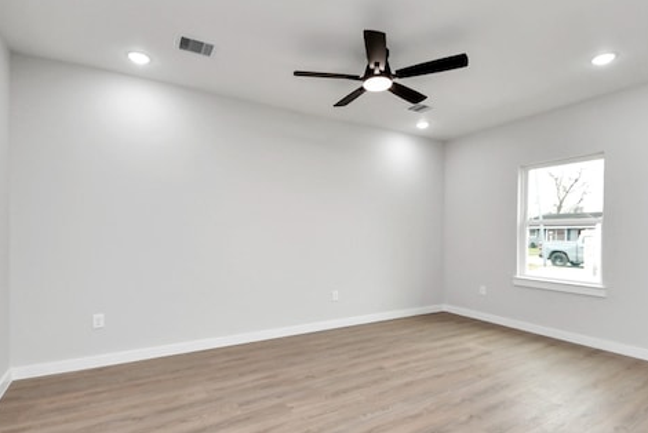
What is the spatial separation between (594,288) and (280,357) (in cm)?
343

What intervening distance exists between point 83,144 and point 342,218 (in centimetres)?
287

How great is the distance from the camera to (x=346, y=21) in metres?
2.58

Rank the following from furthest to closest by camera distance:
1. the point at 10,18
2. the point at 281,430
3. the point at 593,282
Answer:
the point at 593,282
the point at 10,18
the point at 281,430

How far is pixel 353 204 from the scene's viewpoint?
4.80m

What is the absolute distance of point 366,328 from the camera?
453cm

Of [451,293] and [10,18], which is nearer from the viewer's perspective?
[10,18]

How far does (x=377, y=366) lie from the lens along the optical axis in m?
3.24

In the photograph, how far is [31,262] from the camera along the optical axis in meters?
3.02

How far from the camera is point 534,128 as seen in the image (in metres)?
4.52

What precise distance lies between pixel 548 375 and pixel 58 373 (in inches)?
165

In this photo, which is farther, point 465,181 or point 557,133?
point 465,181

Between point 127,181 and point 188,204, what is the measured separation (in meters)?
0.58

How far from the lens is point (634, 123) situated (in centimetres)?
362

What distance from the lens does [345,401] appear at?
2.54 m

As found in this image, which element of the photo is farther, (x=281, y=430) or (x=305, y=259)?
(x=305, y=259)

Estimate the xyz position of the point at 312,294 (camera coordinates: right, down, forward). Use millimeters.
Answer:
(-142, 979, 4431)

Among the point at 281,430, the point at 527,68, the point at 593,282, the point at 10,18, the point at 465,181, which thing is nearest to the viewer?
the point at 281,430

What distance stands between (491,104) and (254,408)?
394 cm

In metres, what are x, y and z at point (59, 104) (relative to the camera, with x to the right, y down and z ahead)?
(-2.28, -0.96, 3.18)

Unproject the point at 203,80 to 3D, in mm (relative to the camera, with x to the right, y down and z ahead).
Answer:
(-1173, -1316, 3581)

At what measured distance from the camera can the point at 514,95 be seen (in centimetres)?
389

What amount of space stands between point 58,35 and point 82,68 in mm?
502
